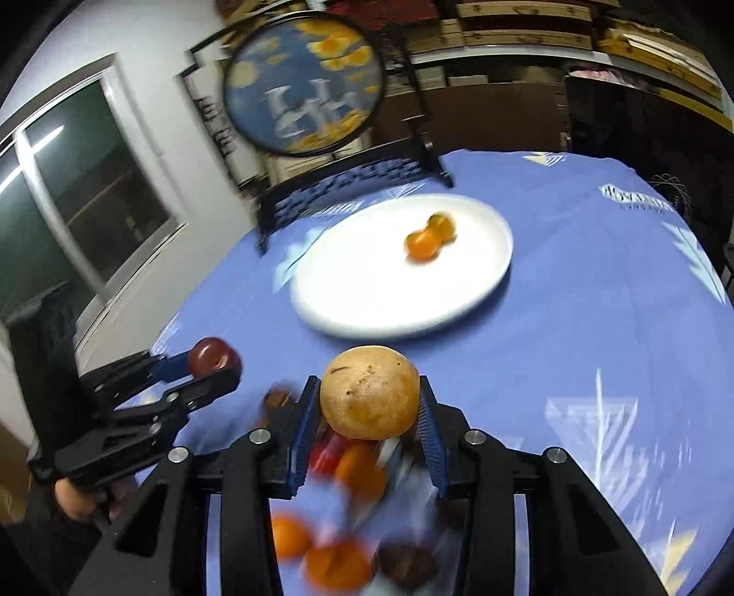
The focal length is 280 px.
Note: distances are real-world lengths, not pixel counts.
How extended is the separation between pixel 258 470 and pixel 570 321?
10.66 inches

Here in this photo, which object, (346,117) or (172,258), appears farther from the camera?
(172,258)

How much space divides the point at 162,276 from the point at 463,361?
1.390 meters

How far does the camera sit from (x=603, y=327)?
198 millimetres

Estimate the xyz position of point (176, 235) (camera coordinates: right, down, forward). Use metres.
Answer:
(-0.946, -0.379, 1.121)

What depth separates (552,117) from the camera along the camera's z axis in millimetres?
733

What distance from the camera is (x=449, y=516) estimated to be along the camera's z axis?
0.150 meters

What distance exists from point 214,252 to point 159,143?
67.3 cm

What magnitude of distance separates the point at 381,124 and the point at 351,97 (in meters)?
0.842

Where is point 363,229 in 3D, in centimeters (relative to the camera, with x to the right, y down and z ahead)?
(-0.8, -12.1, 40.4)

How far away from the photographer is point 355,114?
0.427 meters

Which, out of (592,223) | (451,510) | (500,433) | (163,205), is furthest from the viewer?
(163,205)

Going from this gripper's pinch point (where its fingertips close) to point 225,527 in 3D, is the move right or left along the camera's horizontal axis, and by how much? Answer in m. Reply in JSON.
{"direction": "left", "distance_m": 0.031}

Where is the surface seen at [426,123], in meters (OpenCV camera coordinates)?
(0.111, -0.364, 0.450)

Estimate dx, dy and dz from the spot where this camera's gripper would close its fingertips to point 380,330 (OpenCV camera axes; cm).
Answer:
(0.9, -2.1, 10.9)

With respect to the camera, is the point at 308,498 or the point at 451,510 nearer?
the point at 451,510

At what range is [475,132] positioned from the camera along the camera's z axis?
0.945m

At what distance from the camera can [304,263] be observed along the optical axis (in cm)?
36.1

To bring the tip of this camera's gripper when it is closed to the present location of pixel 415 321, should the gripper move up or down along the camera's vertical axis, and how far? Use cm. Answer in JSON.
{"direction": "up", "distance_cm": 2.9}

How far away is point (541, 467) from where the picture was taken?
61 mm

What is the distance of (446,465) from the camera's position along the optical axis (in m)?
0.066

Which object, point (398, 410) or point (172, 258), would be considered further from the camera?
point (172, 258)

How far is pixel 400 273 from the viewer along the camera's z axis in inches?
13.09

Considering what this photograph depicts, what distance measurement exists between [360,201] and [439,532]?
0.538 m

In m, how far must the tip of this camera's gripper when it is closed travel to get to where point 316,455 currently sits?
0.098

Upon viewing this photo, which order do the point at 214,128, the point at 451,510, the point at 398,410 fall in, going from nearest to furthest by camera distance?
the point at 398,410 → the point at 451,510 → the point at 214,128

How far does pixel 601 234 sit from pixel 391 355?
0.355 m
